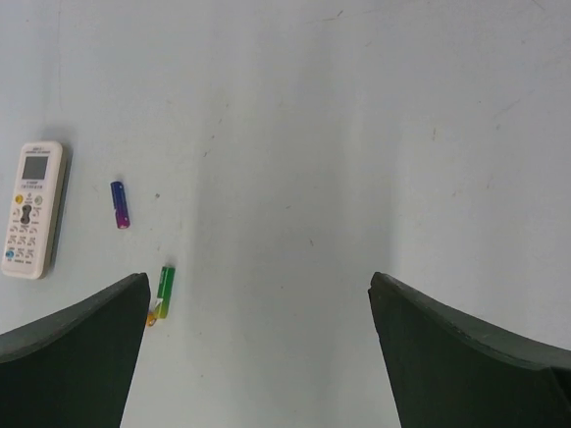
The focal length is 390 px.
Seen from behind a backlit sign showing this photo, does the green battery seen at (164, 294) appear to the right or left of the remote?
left

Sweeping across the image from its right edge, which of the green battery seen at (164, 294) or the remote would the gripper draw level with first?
the green battery

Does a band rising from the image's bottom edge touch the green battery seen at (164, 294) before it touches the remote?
yes

